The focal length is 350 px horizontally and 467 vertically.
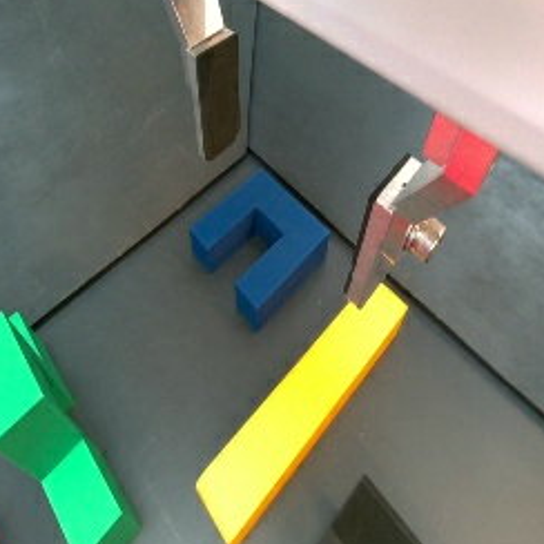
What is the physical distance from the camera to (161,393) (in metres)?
0.297

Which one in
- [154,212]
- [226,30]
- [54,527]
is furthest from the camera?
[154,212]

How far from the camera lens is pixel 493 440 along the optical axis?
0.950ft

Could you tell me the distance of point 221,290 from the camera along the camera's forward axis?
13.71 inches

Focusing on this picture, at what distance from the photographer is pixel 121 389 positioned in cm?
29.7

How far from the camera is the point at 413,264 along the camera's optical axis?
344 mm

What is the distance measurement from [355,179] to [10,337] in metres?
0.316

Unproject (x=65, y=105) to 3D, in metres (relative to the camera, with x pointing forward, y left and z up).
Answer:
(0.320, 0.194, 0.117)

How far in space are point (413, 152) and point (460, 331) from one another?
0.441ft

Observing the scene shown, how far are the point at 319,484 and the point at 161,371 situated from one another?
5.96 inches

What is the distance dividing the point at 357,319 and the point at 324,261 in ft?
0.280

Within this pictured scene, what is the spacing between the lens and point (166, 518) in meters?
0.254

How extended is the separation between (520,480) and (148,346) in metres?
0.319

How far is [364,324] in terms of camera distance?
29.3 cm

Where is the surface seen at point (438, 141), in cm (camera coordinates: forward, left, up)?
(9.7, -4.6, 2.7)

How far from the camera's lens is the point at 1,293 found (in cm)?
30.0

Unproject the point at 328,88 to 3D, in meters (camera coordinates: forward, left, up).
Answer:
(0.385, -0.062, 0.152)

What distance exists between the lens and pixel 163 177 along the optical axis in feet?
1.235

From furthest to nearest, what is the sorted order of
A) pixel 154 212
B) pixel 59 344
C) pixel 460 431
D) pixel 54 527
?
pixel 154 212
pixel 59 344
pixel 460 431
pixel 54 527

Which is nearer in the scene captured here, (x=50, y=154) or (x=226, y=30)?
(x=226, y=30)

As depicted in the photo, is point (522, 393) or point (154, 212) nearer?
point (522, 393)

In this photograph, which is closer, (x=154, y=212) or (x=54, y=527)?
(x=54, y=527)

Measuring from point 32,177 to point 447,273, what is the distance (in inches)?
15.27
